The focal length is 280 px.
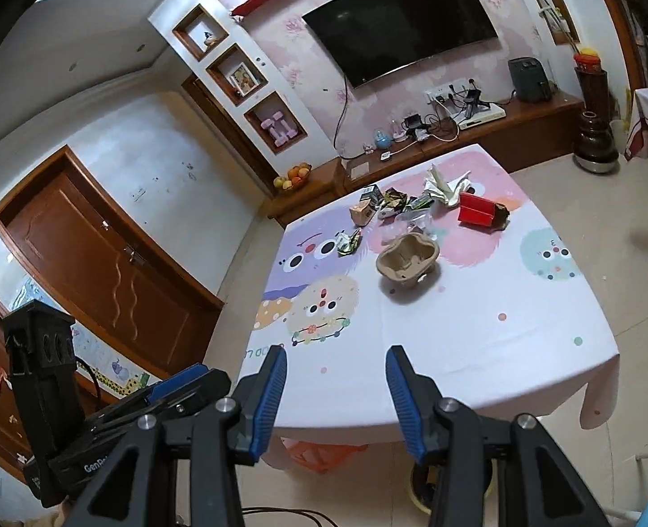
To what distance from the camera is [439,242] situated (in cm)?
46.7

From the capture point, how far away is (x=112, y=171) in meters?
1.692

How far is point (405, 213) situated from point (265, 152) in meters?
1.569

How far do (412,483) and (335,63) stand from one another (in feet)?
6.720

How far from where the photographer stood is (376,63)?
4.376 feet

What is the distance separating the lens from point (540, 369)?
0.749 feet

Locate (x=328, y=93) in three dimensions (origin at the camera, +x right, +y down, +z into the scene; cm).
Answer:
(1.9, -112.4, 155.7)

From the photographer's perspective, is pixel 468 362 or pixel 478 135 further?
pixel 478 135

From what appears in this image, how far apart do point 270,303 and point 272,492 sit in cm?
93.1

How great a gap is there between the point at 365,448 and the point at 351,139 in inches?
71.15

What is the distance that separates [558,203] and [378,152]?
117.5cm

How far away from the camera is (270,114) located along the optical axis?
164.0 cm

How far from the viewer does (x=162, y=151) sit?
221.3 cm

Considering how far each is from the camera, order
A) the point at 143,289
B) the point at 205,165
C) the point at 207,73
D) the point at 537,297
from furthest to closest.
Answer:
the point at 205,165
the point at 143,289
the point at 207,73
the point at 537,297

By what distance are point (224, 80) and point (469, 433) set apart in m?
2.079

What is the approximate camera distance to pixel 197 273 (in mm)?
2281

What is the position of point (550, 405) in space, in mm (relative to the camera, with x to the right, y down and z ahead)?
(310, 189, 239)

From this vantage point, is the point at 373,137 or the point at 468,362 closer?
the point at 468,362

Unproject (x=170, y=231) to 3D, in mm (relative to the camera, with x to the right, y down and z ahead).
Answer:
(-1350, -295, 2128)

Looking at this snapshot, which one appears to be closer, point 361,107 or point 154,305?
point 361,107

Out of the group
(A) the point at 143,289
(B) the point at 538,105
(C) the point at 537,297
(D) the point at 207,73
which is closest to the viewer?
(C) the point at 537,297

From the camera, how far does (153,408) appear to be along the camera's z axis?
0.111m

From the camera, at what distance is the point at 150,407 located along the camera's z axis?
0.112 meters
